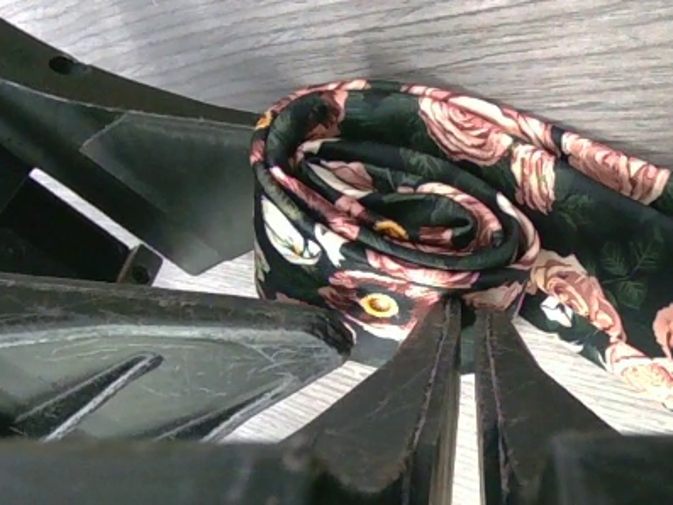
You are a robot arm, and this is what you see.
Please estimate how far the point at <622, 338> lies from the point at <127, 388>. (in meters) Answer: Approximately 0.099 m
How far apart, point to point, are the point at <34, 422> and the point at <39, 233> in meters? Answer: Approximately 0.056 m
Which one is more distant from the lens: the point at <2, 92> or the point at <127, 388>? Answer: The point at <2, 92>
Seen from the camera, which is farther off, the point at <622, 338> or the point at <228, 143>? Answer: The point at <228, 143>
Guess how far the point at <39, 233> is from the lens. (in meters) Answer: Approximately 0.203 m
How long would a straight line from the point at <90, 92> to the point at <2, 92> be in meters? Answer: Approximately 0.018 m
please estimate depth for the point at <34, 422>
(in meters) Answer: Approximately 0.166 m
